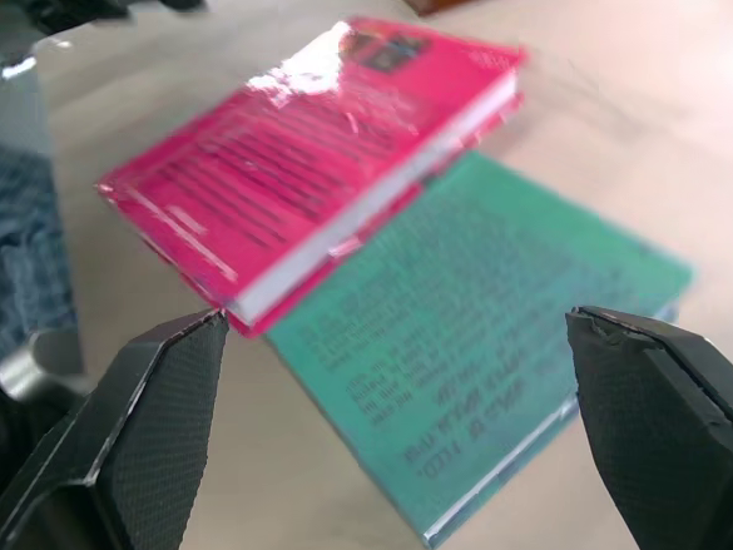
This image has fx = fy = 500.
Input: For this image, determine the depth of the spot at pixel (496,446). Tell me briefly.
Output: Close to 188 mm.
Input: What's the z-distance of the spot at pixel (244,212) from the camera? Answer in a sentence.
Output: The camera is 266 mm from the spot at pixel (244,212).
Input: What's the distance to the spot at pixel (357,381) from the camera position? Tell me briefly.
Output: Around 218 mm.
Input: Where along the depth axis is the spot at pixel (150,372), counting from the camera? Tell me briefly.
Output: Approximately 69 mm.
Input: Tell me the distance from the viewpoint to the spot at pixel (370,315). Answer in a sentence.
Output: Its depth is about 239 mm.
